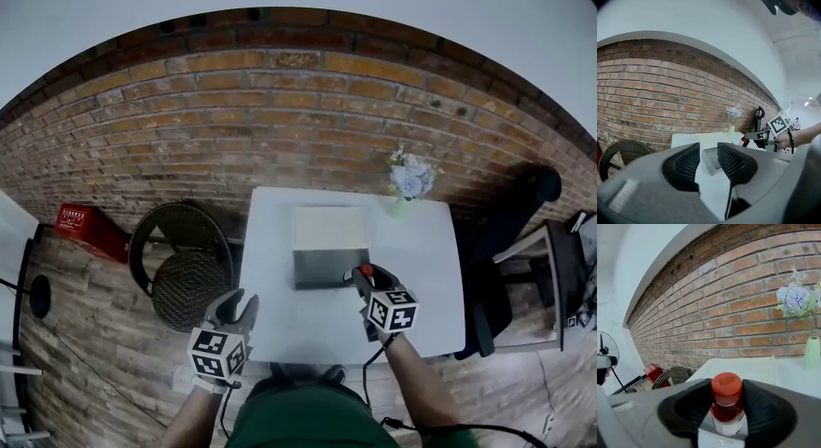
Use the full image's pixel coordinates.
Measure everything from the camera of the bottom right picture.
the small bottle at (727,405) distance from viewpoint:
8.6 centimeters.
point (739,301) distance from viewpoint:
38.8 centimeters.
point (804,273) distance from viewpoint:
19.1 centimeters.
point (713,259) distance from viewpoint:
38.6 centimeters.
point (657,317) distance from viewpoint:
87.4 centimeters.
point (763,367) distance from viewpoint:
25.4 centimeters.
